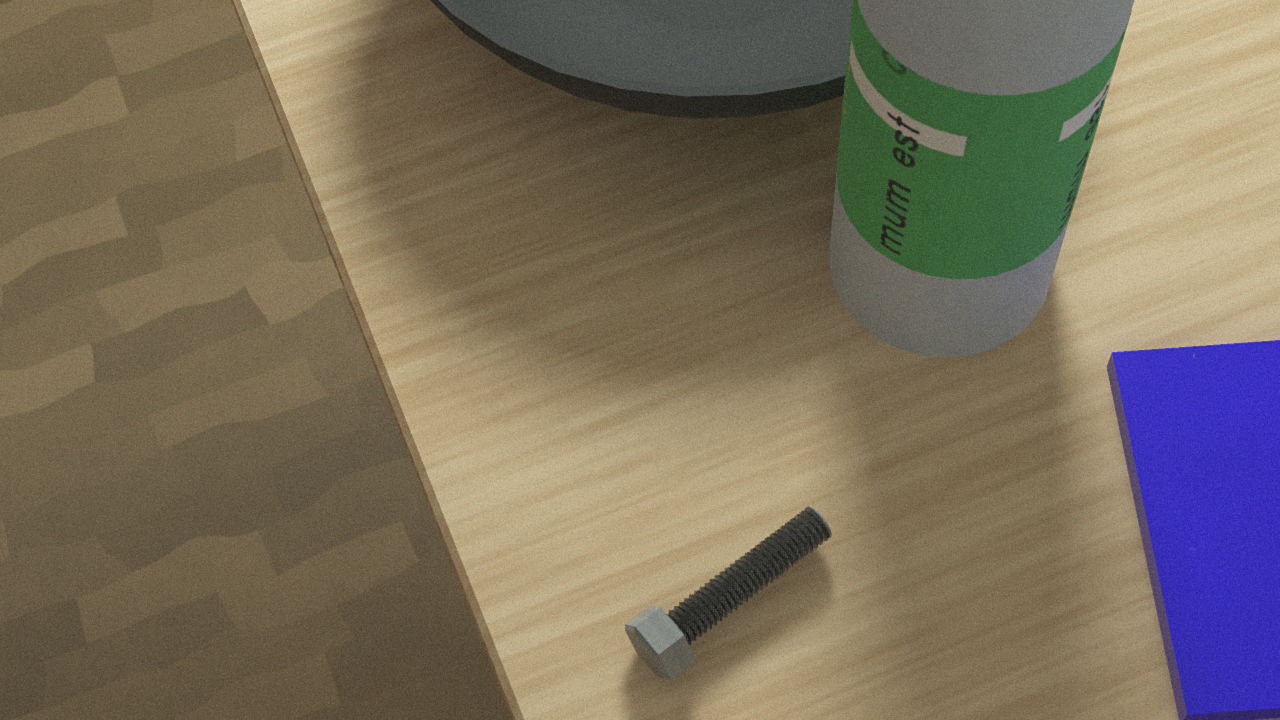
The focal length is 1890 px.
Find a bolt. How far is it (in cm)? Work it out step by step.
Pixel: (722, 595)
Edges: (641, 657), (824, 519)
Size in pixels = √((824 − 641)² + (657 − 519)²) = 229 px
Actual size ≈ 5.7 cm
Depth = focal length × actual size ÷ size in pixels = 1890 × 5.7 ÷ 229 = 47.0 cm
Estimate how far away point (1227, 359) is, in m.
0.487
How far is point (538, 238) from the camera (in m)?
0.522
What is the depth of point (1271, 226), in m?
0.515
